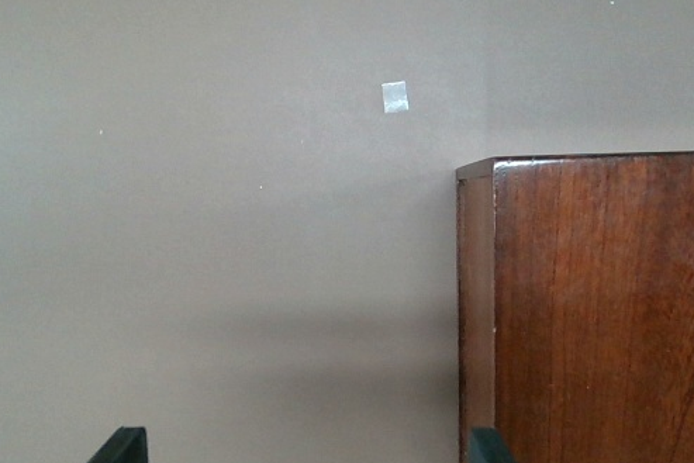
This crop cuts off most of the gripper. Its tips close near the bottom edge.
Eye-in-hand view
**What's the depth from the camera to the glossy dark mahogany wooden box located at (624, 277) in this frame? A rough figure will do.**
That's 0.35 metres.

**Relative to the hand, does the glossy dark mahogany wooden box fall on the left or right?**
right

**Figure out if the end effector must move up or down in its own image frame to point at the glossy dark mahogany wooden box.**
Up, as the camera sees it.

